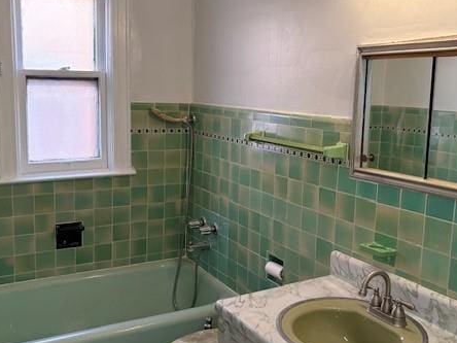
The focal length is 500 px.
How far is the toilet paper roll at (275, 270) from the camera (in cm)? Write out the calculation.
Opposite edges: (264, 266), (283, 273)
Physical size ~ 9.2 cm
Size in the image = sqrt((283 - 264)**2 + (273 - 266)**2) = 20 px
Depth = focal length * physical size / size in the image = 500 * 9.2 / 20 = 230.0 cm
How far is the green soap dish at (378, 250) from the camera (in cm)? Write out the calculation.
Opposite edges: (360, 244), (395, 256)
Physical size ~ 13.0 cm
Size in the image = sqrt((395 - 360)**2 + (256 - 244)**2) = 37 px
Depth = focal length * physical size / size in the image = 500 * 13.0 / 37 = 175.7 cm
